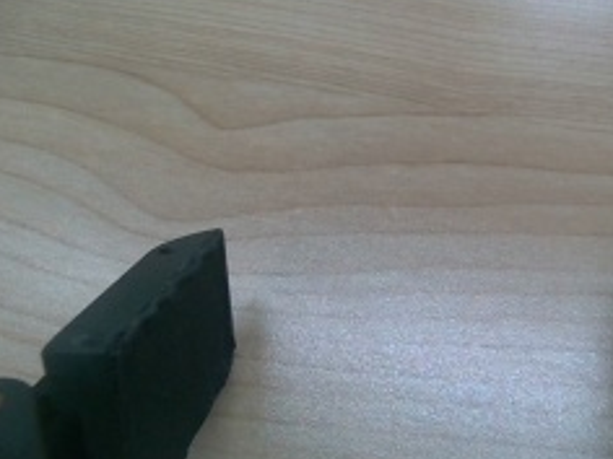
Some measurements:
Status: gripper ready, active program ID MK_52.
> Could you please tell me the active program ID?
The active program ID is MK_52.
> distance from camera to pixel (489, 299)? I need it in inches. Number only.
4.1
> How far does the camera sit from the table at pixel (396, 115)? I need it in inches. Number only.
5.0
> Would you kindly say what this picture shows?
It shows a pale wood-grain surface with a dark, angular piece, probably a gripper finger, at the lower left.
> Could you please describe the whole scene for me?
The view shows a light wooden surface with wavy grain lines running across it. A dark, angular part, likely one of the gripper's fingers, reaches in from the lower left. The rest of the surface in view looks empty, with a soft sheen of light toward the lower right.
